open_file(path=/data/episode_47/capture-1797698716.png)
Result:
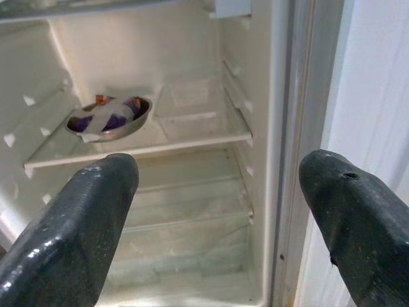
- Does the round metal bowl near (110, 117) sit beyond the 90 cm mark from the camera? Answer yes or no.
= no
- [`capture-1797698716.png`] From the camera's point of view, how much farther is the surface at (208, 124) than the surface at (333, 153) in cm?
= 36
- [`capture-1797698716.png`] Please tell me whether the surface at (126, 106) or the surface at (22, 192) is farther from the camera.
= surface at (126, 106)
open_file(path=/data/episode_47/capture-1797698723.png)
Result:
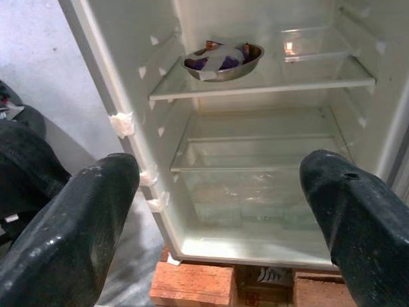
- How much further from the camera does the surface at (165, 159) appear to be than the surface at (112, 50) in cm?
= 18
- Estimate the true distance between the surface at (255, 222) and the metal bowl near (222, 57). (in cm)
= 43
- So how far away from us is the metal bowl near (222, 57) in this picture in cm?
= 53
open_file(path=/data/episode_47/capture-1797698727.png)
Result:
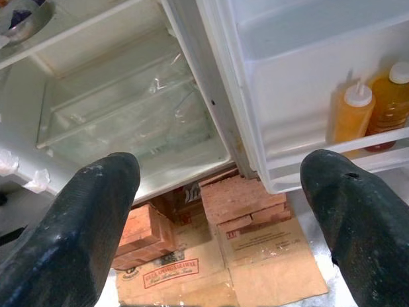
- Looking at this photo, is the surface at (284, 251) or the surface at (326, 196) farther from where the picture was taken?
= surface at (284, 251)
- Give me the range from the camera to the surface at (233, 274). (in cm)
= 78
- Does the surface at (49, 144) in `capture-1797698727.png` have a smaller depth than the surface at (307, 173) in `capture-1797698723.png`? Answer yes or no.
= no
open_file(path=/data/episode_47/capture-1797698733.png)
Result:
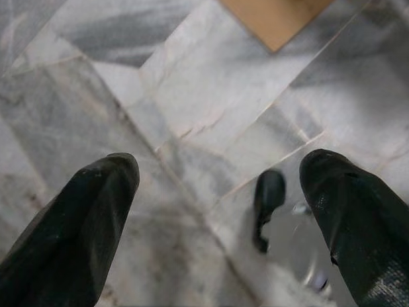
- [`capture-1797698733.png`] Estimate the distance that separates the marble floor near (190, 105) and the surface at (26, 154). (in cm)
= 51
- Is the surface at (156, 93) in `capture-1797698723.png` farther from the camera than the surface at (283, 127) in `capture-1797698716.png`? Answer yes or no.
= yes
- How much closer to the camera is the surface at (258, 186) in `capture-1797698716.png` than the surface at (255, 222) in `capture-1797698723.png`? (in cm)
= 25
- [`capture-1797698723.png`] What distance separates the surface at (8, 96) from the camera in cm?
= 101
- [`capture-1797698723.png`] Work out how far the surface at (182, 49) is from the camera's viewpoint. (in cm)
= 69
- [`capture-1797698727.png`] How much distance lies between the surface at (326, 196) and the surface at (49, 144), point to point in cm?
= 67
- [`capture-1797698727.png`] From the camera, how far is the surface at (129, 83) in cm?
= 69
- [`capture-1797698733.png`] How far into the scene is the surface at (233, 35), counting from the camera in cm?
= 68
